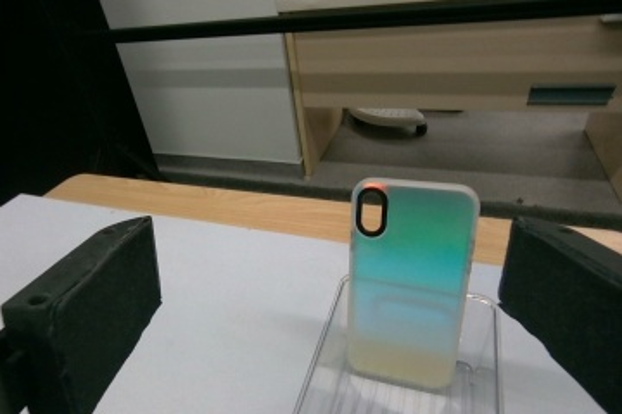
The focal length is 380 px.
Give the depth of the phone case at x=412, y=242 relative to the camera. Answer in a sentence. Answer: The phone case at x=412, y=242 is at a depth of 23.0 centimetres.
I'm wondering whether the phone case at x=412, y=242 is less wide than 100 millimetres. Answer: yes
